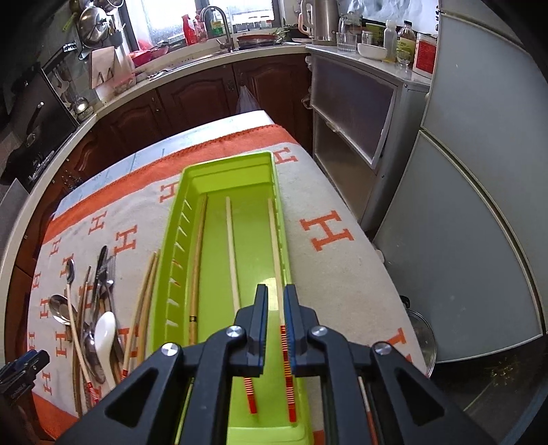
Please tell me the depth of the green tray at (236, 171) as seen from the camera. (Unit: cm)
It's 25.7cm away.
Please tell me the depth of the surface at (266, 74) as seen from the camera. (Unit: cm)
It's 76.7cm away.
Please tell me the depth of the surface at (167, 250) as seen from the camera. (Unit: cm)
It's 18.0cm away.
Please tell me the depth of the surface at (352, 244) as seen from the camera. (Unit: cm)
It's 21.3cm away.
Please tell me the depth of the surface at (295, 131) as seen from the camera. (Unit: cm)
It's 106.8cm away.
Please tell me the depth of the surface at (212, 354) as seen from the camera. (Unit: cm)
It's 6.4cm away.
